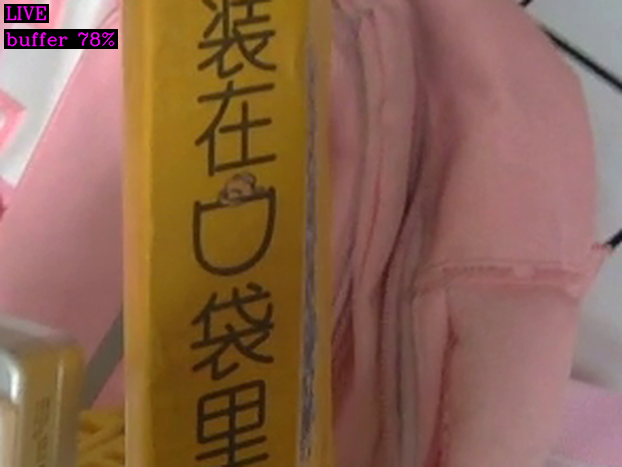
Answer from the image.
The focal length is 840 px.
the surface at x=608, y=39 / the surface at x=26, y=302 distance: 0.256 m.
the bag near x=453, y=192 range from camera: 0.288 m.
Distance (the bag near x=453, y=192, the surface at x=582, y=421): 0.089 m.
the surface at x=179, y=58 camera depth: 0.062 m.
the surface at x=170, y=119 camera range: 0.061 m.
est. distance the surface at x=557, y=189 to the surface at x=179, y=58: 0.248 m.
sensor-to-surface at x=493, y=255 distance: 0.283 m.
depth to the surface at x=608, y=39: 0.350 m.
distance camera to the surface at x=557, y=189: 0.293 m.
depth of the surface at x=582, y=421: 0.293 m.
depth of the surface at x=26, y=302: 0.344 m.
